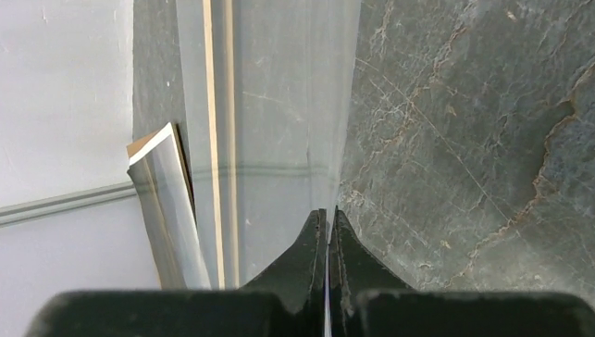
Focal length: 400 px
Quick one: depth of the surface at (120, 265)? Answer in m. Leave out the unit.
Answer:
0.880
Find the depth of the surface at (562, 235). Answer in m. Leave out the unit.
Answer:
0.122
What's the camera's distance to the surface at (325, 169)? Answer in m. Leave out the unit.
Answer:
0.234
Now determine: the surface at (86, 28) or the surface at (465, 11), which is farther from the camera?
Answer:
surface at (86, 28)
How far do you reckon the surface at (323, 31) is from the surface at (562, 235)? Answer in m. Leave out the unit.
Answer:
0.147
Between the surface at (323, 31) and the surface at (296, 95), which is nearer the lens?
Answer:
surface at (323, 31)
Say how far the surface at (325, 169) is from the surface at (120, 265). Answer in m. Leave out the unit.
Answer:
0.781
